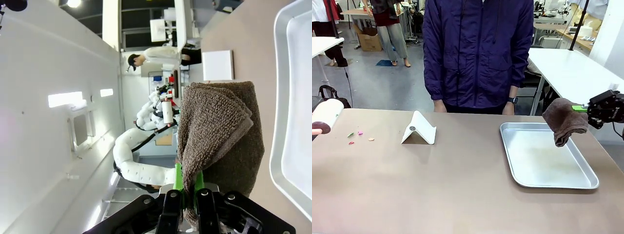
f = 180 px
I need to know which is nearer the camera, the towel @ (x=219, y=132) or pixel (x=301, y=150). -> the towel @ (x=219, y=132)
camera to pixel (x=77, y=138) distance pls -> 2.77m
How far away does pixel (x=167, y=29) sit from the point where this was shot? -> 4.75m
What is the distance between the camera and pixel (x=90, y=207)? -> 2.92m
